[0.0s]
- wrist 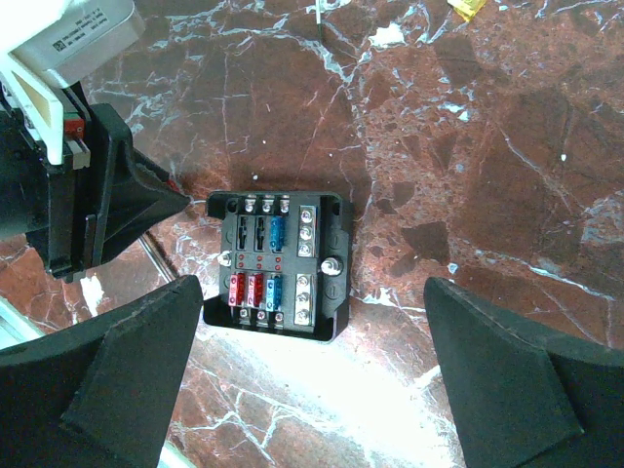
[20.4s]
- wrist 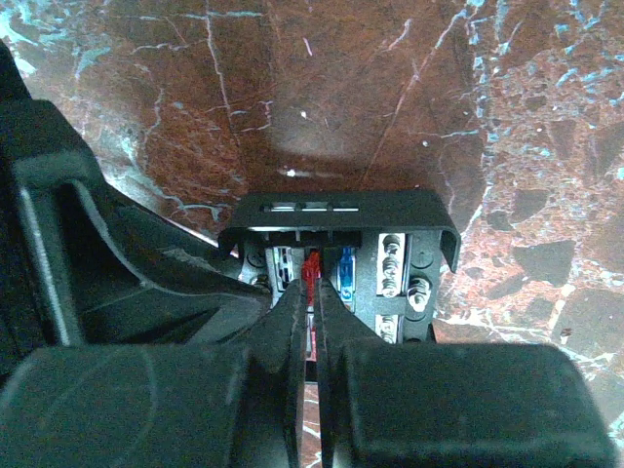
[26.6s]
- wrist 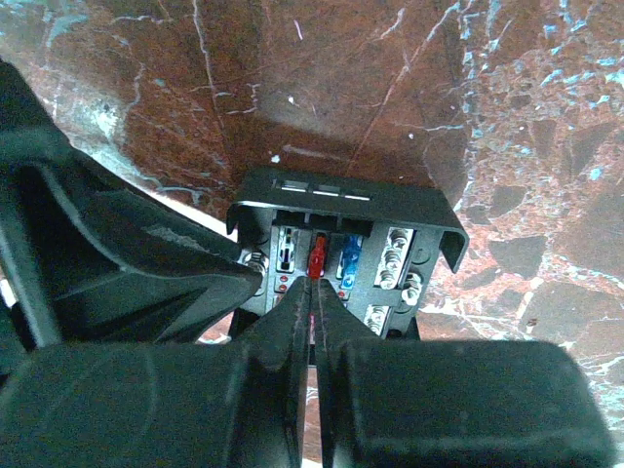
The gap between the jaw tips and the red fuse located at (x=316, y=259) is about 0.01 metres.
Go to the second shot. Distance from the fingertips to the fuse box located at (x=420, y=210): 0.05 metres.
